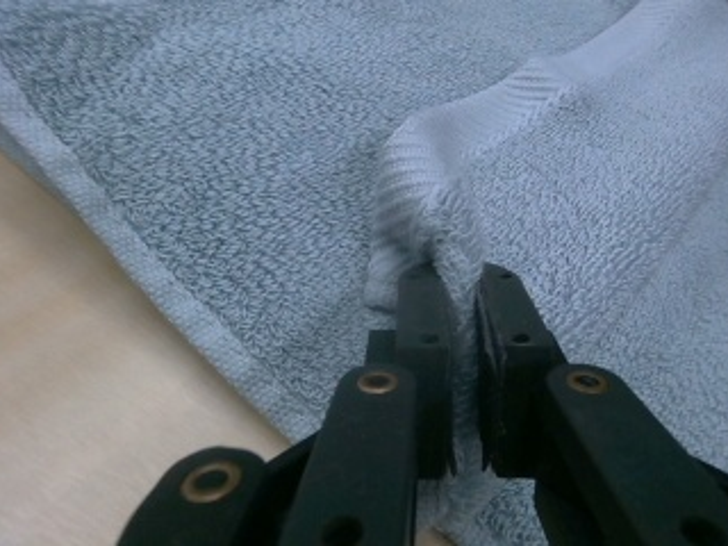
Question: Judging by depth only, is the spot at x=358, y=201 nearer to the viewer than the spot at x=94, y=472? True or false?
Answer: False.

Question: Checking: how far is the spot at x=485, y=110 from the spot at x=94, y=472 (centimeters)?
Answer: 14.9cm.

Question: From where this photo was taken, how far away is the spot at x=142, y=276 (centimeters)?
Answer: 9.6cm.

Question: the spot at x=387, y=210 or the spot at x=485, y=110 nearer to camera
Answer: The spot at x=387, y=210.

Question: Along the viewing direction, how far away is the spot at x=569, y=62 (centimeters)?
Answer: 19.2cm.

Question: Is the spot at x=415, y=303 more than 5cm from where the picture was taken? True or false?
Answer: True.

